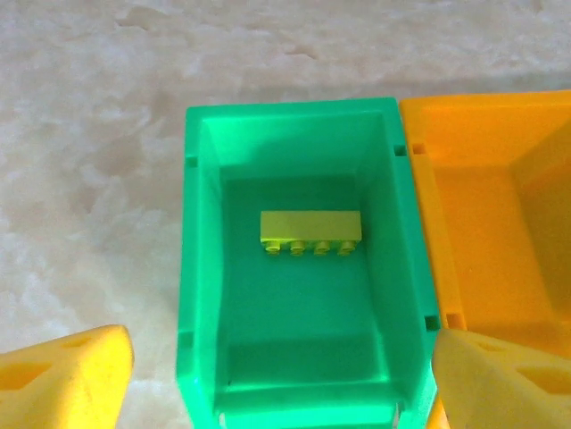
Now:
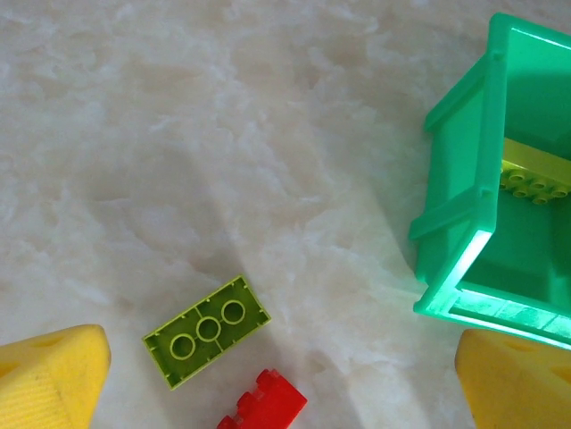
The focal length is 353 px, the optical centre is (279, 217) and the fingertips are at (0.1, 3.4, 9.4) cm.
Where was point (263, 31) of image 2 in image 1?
[32, 168]
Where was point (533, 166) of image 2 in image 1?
[309, 233]
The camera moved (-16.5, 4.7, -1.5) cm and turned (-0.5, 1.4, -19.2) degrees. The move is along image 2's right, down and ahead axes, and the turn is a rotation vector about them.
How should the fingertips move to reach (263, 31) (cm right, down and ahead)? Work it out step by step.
In image 1: (32, 168)
Lens distortion: small
Corrected for the turn = (32, 168) rotated by (0.5, -1.4, 19.2) degrees = (50, 83)
Parallax in x = 50 − 263 = -213 px
Pixels from centre = 50 − 279 = -229 px
Depth = (focal length × move right − pixels from centre × move ahead) ÷ parallax = (353 × (-16.5) − (-229) × (-1.5)) ÷ (-213) = (-5824.5 − 343.5) ÷ (-213) = -6168 ÷ (-213) = 29.0 cm
Right of the camera ≈ -1.3 cm
Down from the camera ≈ -15.5 cm
From the fingertips = (right, down, depth) − fingertips = (-1.3, -15.5, 29.0) − (0.1, 3.4, 9.4) = (-1.4, -18.9, 19.6) cm
Between the fingers? no
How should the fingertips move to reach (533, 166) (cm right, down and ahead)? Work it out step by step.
In image 1: (309, 233)
Lens distortion: small
Corrected for the turn = (309, 233) rotated by (0.5, -1.4, 19.2) degrees = (294, 237)
Parallax in x = 294 − 533 = -239 px
Pixels from centre = 294 − 279 = 15 px
Depth = (focal length × move right − pixels from centre × move ahead) ÷ parallax = (353 × (-16.5) − 15 × (-1.5)) ÷ (-239) = (-5824.5 − (-22.5)) ÷ (-239) = -5802 ÷ (-239) = 24.3 cm
Right of the camera ≈ 17.8 cm
Down from the camera ≈ -3.5 cm
From the fingertips = (right, down, depth) − fingertips = (17.8, -3.5, 24.3) − (0.1, 3.4, 9.4) = (17.7, -6.9, 14.9) cm
Between the fingers? no
